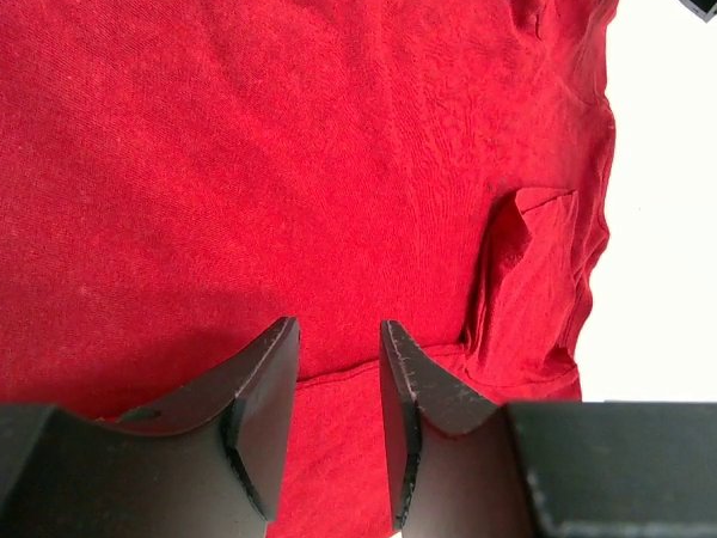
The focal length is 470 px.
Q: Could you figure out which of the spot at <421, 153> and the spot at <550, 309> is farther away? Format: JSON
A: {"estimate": "spot at <550, 309>"}
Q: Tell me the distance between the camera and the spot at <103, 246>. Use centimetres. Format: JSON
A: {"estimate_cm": 13.3}
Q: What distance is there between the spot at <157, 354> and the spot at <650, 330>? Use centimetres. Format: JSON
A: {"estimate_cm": 74.8}
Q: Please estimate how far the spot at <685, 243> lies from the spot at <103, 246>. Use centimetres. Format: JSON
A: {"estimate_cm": 75.8}
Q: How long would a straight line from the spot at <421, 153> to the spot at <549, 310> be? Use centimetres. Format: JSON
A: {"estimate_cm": 22.6}
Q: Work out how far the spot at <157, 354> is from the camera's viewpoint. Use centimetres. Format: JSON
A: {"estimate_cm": 15.0}
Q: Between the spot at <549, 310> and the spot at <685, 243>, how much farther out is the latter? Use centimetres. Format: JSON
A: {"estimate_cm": 26.4}
